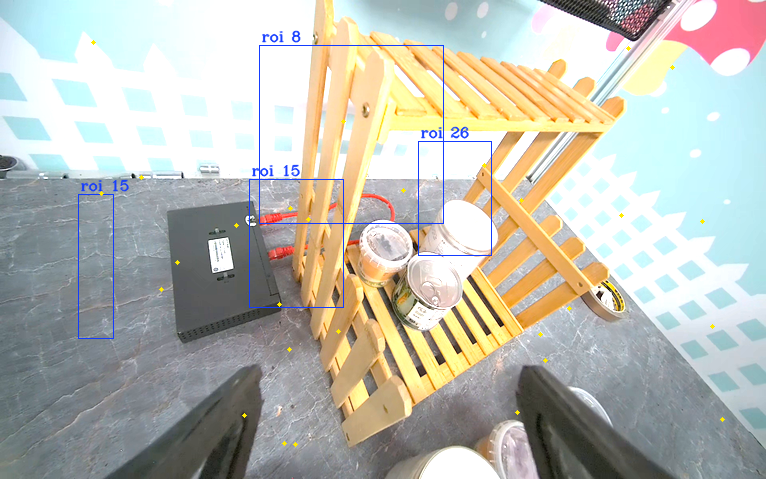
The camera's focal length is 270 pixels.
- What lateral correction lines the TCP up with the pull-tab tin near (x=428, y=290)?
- 0.049 meters right
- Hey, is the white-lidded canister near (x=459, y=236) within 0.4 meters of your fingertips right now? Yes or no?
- Yes
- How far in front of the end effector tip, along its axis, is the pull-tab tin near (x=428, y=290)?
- 0.194 meters
